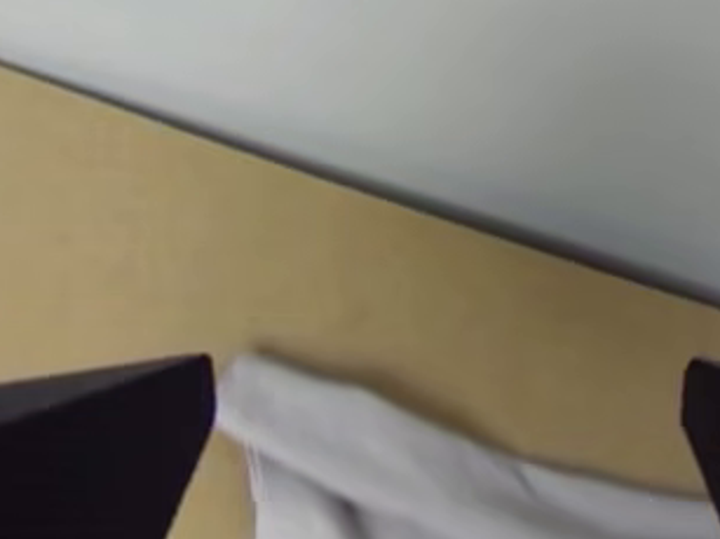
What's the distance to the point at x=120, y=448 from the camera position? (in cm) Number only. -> 8.2
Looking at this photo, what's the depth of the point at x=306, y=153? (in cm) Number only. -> 41.5
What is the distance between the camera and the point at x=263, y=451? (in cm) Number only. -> 32.8
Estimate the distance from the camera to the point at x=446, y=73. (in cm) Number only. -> 35.8
